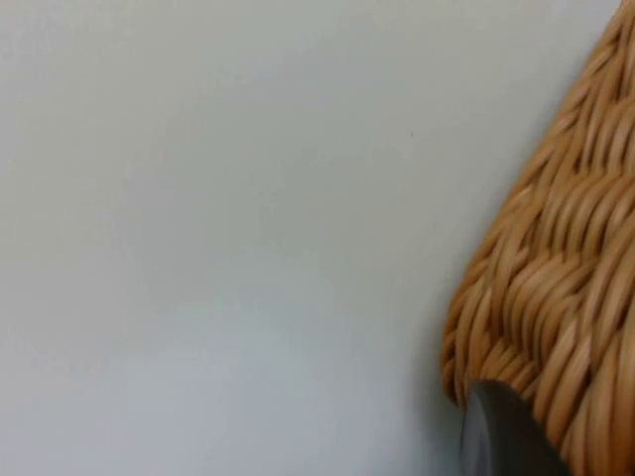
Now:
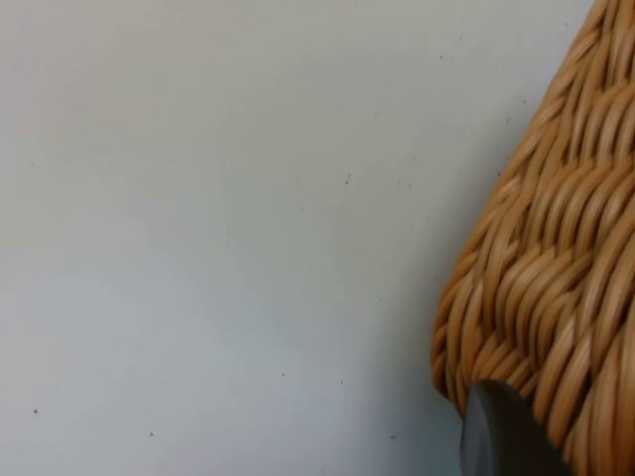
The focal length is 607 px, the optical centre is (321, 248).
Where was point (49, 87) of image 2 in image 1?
[147, 241]
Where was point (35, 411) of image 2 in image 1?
out of view
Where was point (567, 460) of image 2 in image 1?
on the gripper
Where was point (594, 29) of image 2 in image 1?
moved
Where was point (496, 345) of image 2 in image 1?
moved
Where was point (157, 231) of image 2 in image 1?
[242, 388]
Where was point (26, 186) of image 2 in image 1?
[113, 344]
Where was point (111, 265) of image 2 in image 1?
[191, 426]
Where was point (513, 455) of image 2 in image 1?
on the gripper
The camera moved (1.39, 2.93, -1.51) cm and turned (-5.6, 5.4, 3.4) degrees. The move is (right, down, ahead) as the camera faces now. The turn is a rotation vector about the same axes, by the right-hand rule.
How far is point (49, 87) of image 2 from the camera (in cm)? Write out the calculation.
Same point in image 1: (147, 241)
Lens distortion: small
Without the rotation = (147, 241) rotated by (5.6, -5.4, -3.4) degrees = (80, 193)
Disparity in y = 193 - 87 = 106 px
Pixels from centre = 193 - 248 = -55 px
Depth = (focal length * move down - pixels from centre * move ahead) / disparity = (607 * 2.93 - (-55) * (-1.51)) / 106 = (1778.51 - 83.05) / 106 = 1695.46 / 106 = 16.0 cm
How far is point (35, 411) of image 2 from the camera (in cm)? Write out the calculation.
Same point in image 1: out of view, so can't triangulate
Estimated depth ≈ 17.7 cm
